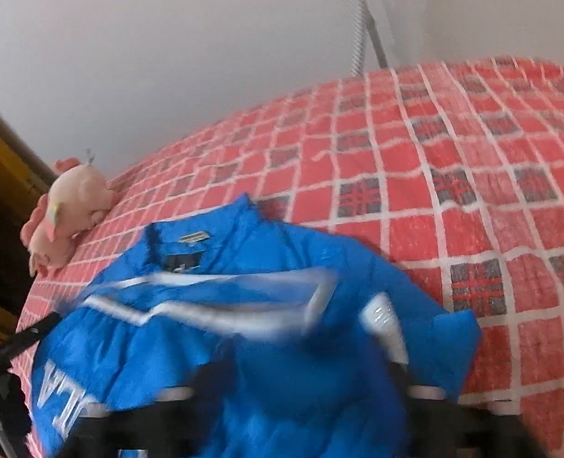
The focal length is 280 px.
Prompt: Could you estimate how far the spot at <367, 91> is from the camera?
Response: Approximately 38.5 cm

Prompt: Could you estimate how far the spot at <478, 87> is from the camera?
Response: Approximately 28.9 cm

Prompt: Could you estimate how far the spot at <506, 198> is from the camera?
Response: Approximately 18.6 cm

Prompt: Could you estimate how far the spot at <498, 393> is from the camera?
Response: Approximately 11.2 cm

Prompt: Could you estimate how far the spot at <196, 73> is from the camera?
Response: Approximately 83.0 cm

Prompt: Could you estimate how far the spot at <491, 291> is from the camera?
Response: Approximately 15.3 cm

Prompt: Camera distance of the spot at <359, 35>?
Response: Approximately 50.4 cm

